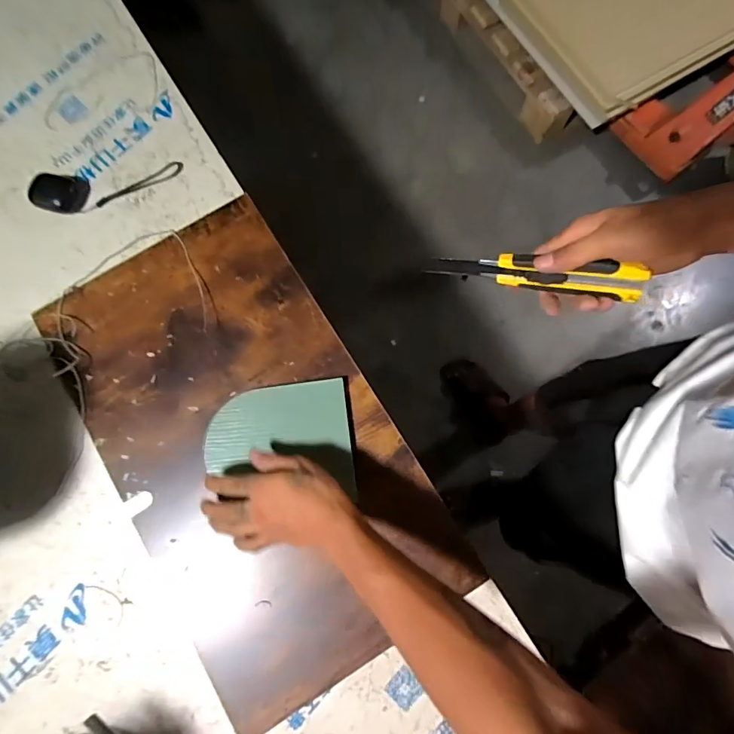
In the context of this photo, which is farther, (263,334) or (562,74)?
(562,74)

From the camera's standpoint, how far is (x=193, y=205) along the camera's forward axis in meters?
0.618

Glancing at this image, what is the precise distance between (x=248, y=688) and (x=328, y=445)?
276mm

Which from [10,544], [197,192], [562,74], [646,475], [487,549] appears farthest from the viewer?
[562,74]

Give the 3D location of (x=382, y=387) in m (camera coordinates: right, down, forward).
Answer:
(0.046, 0.062, 1.365)

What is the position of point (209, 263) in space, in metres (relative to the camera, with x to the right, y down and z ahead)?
(-0.205, -0.135, 0.594)

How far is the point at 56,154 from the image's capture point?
631 millimetres

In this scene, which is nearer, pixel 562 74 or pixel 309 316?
pixel 309 316

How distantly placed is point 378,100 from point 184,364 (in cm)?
152.8

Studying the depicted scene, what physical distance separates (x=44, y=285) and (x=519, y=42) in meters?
1.620

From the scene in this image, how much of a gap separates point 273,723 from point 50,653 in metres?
0.260

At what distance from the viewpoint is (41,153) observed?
63.1cm

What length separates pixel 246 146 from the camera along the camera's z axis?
5.187 ft

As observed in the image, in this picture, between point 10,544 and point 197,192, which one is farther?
point 197,192

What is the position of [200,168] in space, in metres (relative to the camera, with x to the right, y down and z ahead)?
(-0.229, -0.273, 0.627)

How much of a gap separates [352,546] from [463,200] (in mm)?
1600

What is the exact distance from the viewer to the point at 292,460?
0.477 meters

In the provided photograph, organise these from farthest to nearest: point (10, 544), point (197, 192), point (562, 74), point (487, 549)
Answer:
point (562, 74) → point (487, 549) → point (197, 192) → point (10, 544)

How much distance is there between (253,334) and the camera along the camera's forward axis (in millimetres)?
578

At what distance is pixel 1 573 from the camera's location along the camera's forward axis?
0.521m

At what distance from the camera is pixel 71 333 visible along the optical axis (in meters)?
0.575

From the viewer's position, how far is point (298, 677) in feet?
1.637

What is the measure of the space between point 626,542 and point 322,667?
345mm
